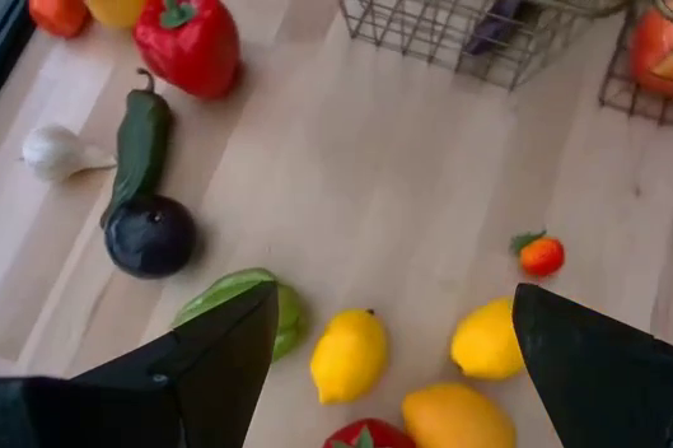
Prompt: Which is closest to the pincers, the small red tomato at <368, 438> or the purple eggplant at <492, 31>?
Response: The small red tomato

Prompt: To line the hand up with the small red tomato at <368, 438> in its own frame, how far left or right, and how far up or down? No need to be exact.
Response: Right: 2 millimetres and down: 152 millimetres

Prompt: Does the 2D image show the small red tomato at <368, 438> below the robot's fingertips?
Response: Yes

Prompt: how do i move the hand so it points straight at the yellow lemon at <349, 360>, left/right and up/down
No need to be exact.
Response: Left: 10 millimetres and down: 121 millimetres

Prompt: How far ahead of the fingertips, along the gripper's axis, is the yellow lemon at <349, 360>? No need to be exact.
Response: 137 millimetres

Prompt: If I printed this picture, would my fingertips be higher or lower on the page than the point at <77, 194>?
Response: Lower

